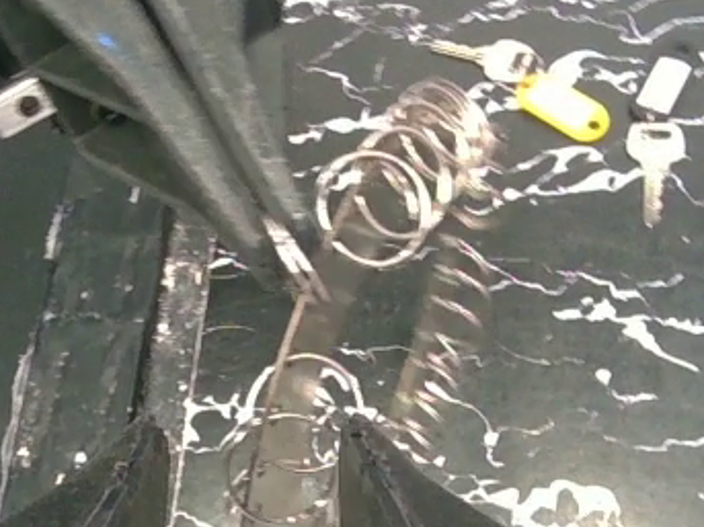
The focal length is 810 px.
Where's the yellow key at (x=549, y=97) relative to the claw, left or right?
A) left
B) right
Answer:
B) right
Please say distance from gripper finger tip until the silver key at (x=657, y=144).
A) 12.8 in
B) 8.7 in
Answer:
A) 12.8 in
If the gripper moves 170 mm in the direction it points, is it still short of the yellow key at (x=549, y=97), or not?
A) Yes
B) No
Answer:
A) Yes
